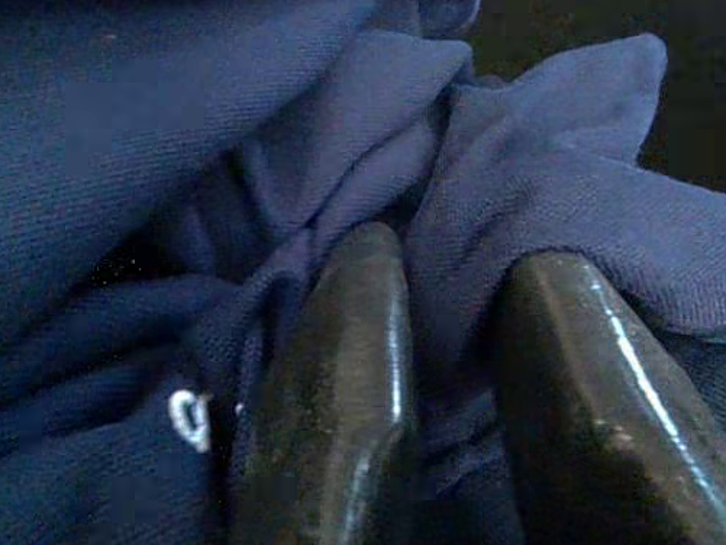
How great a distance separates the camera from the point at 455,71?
4.84 inches

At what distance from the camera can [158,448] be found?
0.07 meters

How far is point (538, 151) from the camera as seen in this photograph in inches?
3.81

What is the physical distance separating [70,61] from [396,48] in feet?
0.21

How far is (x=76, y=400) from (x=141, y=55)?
1.84 inches

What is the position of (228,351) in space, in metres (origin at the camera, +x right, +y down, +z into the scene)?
(-0.018, 0.011, 0.079)

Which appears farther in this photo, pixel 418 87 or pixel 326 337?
pixel 418 87

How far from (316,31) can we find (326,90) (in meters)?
0.01

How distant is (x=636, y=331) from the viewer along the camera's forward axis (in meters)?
0.07

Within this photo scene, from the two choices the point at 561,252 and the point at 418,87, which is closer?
the point at 561,252

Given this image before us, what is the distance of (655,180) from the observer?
0.09 m

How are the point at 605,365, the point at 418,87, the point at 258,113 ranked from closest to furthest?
the point at 605,365 < the point at 258,113 < the point at 418,87

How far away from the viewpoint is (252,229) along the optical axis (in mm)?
97

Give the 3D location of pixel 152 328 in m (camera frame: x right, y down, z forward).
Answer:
(-0.031, 0.008, 0.085)

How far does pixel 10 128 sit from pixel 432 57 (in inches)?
3.15

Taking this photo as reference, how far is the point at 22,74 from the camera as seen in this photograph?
6.8cm

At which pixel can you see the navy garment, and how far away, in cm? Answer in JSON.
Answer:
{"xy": [171, 115], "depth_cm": 7.5}

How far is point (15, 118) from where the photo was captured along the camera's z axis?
0.07 metres
